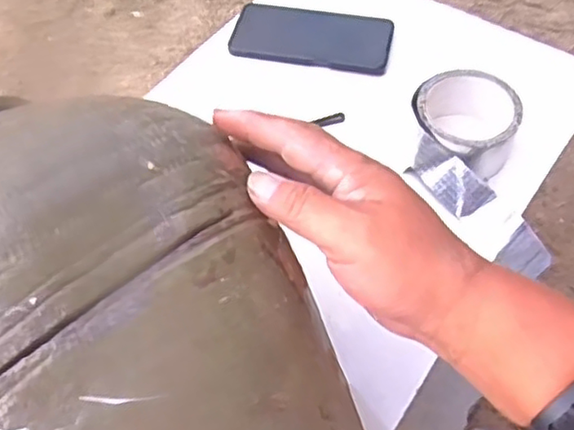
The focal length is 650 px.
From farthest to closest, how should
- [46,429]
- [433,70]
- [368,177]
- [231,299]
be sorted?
[433,70], [368,177], [231,299], [46,429]

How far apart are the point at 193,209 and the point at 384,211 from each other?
0.089 metres

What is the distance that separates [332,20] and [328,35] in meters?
0.024

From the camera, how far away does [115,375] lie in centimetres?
26.2

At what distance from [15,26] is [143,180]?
3.439ft

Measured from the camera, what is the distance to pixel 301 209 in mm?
314

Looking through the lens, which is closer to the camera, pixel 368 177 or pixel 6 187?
pixel 6 187

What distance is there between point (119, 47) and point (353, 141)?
0.779 meters

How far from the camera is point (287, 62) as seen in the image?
0.661 meters

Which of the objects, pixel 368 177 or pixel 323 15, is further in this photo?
pixel 323 15

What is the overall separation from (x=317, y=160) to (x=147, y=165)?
86 millimetres

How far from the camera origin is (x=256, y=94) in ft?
2.099

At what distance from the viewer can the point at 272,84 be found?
647mm

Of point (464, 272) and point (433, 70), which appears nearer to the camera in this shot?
point (464, 272)

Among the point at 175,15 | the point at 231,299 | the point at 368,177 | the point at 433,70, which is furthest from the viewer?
the point at 175,15

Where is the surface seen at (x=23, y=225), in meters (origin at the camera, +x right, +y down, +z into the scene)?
(-0.105, 0.004, 0.260)

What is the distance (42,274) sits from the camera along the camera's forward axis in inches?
10.23

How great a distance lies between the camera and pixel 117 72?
1199mm

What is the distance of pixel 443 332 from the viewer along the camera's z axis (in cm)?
31.1

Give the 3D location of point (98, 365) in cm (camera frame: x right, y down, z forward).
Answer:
(-7.5, 6.0, 26.1)

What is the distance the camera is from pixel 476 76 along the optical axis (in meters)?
0.577

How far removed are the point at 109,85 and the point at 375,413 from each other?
89.6cm

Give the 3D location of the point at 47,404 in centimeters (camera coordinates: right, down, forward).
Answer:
(-9.2, 7.3, 25.3)
